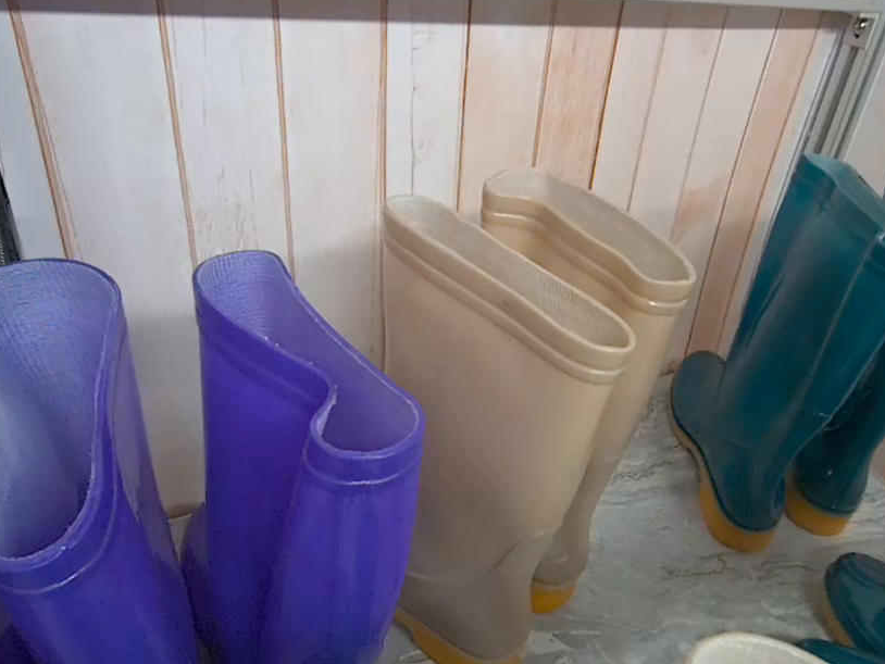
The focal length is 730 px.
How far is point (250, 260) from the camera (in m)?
0.340
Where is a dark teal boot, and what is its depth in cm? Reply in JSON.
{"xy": [848, 265], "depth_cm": 47.5}
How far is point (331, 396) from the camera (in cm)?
26.9
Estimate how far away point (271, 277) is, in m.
0.332
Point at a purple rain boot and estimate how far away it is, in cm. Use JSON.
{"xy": [304, 518], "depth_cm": 26.8}
